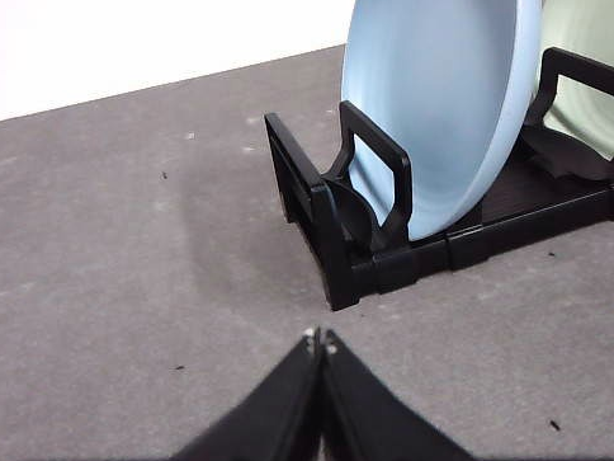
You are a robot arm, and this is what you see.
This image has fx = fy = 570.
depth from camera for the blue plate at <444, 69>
339 mm or so.
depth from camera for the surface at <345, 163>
395 mm or so.
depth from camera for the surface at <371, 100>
398 mm or so.
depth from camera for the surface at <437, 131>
342 mm or so.
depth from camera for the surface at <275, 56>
742 mm or so.
